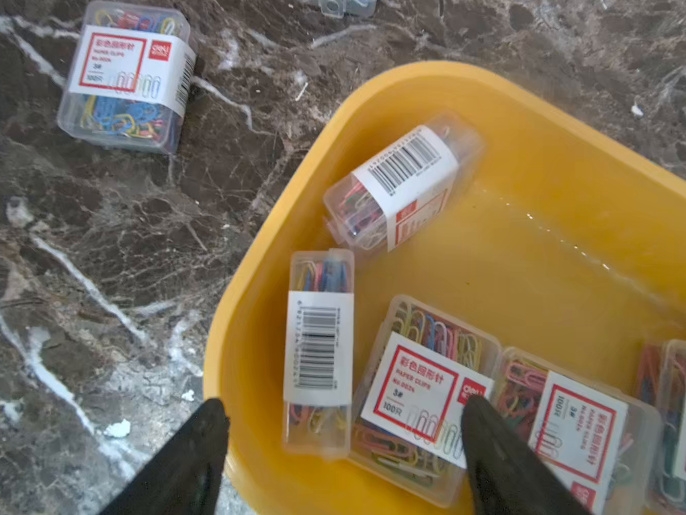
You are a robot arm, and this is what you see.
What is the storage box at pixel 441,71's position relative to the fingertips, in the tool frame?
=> Right: 3.6 centimetres, up: 7.7 centimetres, forward: 8.1 centimetres.
